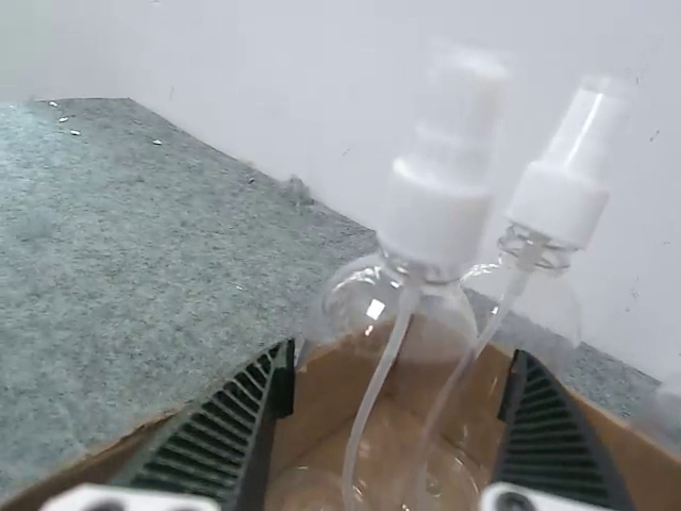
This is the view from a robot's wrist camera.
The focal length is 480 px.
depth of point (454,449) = 0.200 metres
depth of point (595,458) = 0.082 metres
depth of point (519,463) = 0.083 metres
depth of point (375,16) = 0.351 metres
